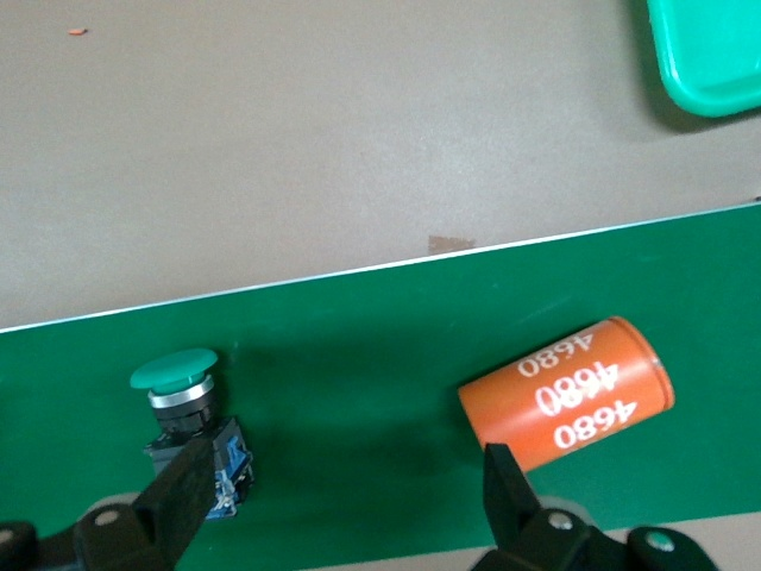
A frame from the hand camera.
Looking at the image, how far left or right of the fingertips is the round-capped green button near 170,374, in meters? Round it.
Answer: left by 0.09 meters
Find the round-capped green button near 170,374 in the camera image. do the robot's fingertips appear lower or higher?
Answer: lower
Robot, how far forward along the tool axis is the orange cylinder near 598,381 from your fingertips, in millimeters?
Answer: approx. 32 millimeters
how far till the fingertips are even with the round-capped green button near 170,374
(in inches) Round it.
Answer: approx. 2 inches
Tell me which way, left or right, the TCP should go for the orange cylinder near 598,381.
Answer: right
